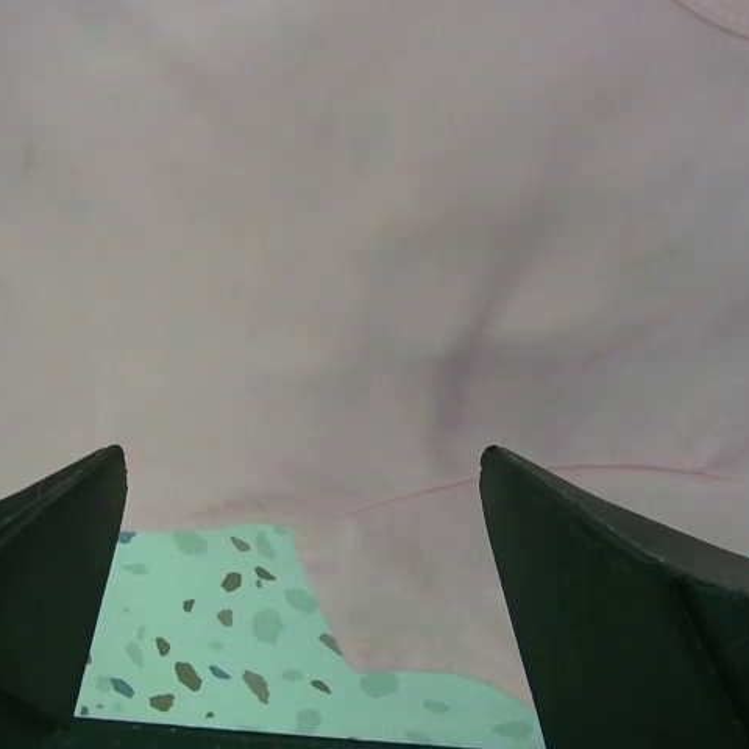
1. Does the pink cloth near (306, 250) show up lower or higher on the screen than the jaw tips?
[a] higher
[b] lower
a
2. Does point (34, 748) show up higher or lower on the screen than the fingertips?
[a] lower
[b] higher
a
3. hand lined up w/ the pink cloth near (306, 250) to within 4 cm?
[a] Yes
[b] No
a
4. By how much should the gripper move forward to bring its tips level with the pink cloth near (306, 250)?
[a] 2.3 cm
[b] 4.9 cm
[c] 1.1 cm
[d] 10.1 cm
d
